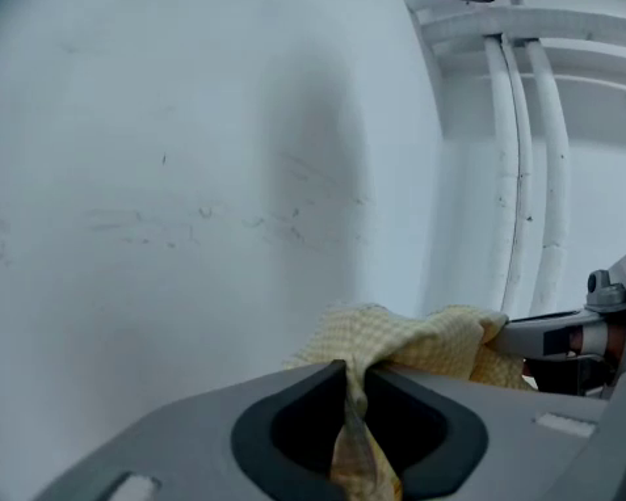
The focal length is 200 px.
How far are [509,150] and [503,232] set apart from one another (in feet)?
0.888

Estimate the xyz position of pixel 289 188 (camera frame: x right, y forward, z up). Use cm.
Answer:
(-3.7, 29.8, 9.4)

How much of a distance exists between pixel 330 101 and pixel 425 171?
486 millimetres

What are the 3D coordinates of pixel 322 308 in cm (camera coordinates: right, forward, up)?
(1.6, 36.5, -11.0)

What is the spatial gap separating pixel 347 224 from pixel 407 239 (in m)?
0.291

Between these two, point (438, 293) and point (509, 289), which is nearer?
point (509, 289)

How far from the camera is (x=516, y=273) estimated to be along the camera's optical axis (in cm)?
41.1

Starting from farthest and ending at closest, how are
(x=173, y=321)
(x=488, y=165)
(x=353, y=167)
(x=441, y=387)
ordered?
(x=488, y=165), (x=353, y=167), (x=173, y=321), (x=441, y=387)

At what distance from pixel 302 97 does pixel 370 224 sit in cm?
28.9

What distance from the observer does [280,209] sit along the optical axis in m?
0.293

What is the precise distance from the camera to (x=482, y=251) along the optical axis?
63.1cm

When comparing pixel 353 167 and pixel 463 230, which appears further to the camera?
pixel 463 230

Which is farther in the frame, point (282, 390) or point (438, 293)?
point (438, 293)

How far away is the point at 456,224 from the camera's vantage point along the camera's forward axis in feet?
2.336

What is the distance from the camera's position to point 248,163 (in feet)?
0.834

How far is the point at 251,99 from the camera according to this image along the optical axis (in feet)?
0.788

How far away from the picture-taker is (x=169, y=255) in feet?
0.677

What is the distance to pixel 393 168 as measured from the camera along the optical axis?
19.03 inches

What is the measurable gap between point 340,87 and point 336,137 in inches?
4.54

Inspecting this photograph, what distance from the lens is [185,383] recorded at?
0.700 ft

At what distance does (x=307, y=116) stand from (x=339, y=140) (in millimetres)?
80

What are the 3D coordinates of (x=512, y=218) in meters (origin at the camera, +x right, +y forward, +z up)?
(0.568, 0.402, 0.107)

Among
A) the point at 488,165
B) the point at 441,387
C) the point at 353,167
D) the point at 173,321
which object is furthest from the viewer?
the point at 488,165
